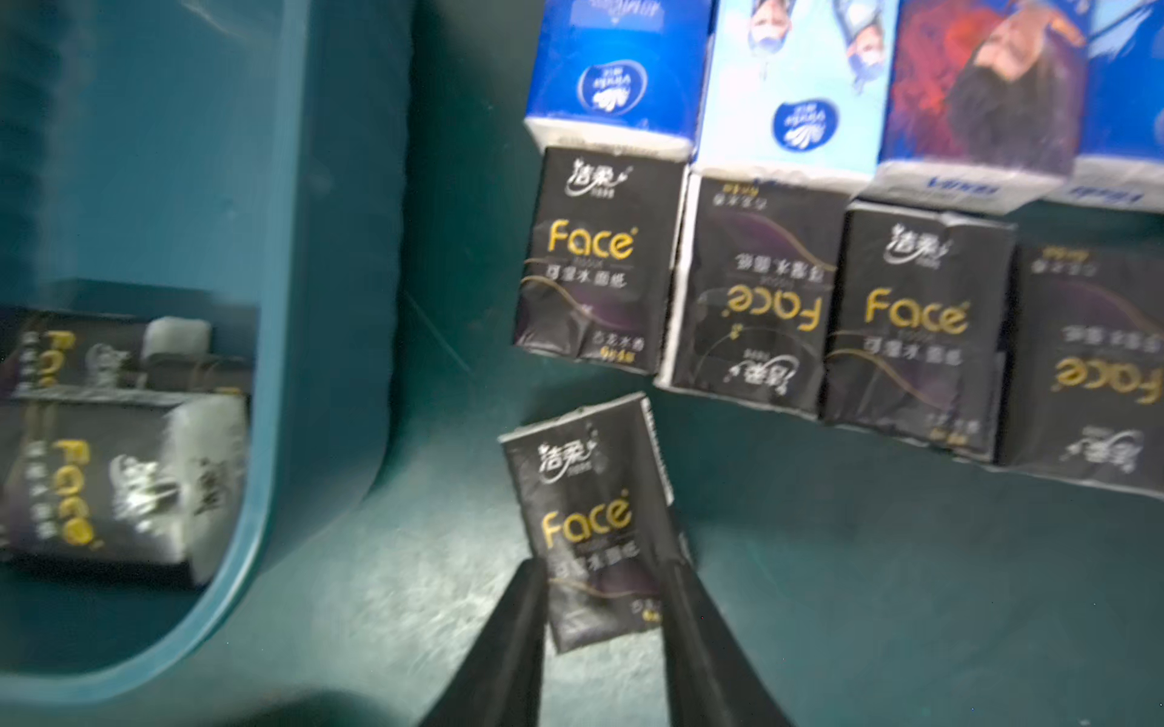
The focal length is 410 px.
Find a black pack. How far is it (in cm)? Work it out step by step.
Position in the image: (596, 278)
Edges: (528, 248), (671, 269)
Span in pixels = √((671 - 528)² + (269 - 248)²) = 145 px
True span ≈ 4.5 cm
Depth = focal length · true span / span in pixels = 410 · 4.5 / 145 = 12.7 cm
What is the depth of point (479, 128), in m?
0.151
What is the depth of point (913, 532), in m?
0.138
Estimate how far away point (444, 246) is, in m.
0.150
